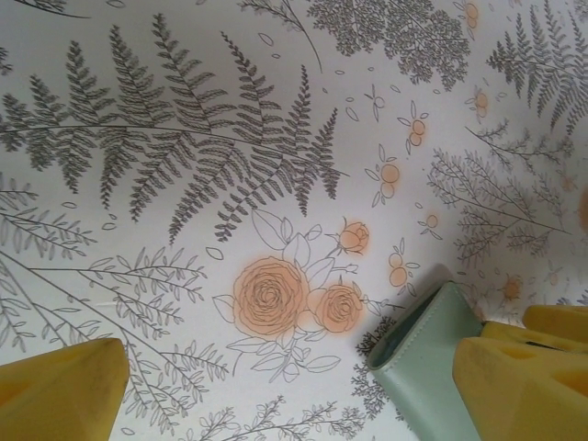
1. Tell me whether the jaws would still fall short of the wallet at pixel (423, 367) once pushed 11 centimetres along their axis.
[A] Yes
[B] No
B
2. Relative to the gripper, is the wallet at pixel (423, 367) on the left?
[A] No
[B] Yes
A
